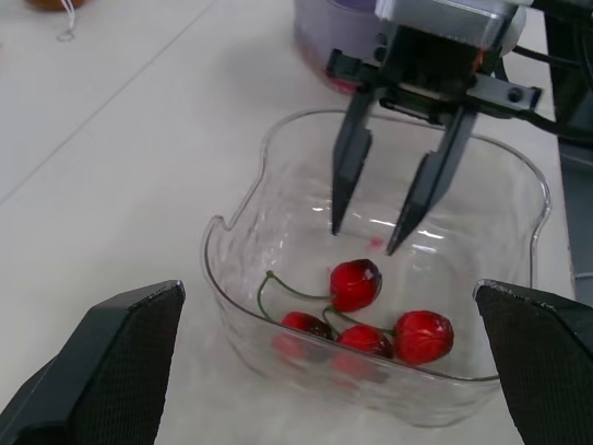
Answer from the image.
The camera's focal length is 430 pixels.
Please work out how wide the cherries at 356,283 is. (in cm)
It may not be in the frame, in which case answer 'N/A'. 3 centimetres.
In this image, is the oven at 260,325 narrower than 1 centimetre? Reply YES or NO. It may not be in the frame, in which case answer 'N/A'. N/A
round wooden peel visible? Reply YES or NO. NO.
